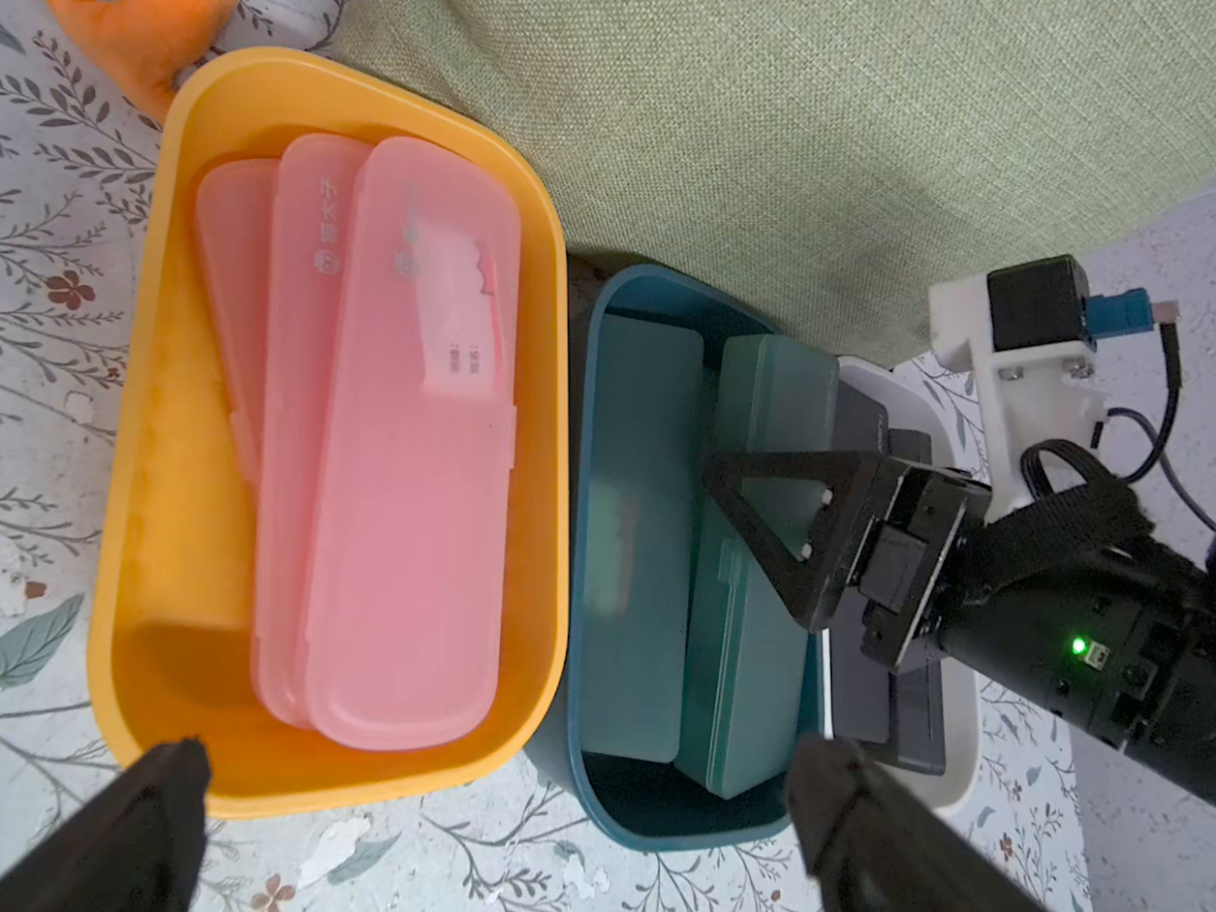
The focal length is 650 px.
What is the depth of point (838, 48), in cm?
23.2
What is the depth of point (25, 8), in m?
0.252
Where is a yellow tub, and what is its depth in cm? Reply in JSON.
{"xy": [172, 605], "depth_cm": 24.0}
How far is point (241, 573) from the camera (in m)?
0.254
